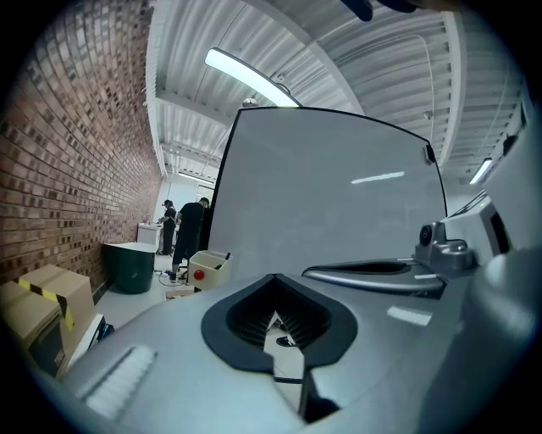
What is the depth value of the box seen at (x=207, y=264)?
399 mm.
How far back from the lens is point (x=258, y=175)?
495 mm.
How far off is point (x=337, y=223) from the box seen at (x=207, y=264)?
476 mm.
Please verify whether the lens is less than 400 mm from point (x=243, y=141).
No.
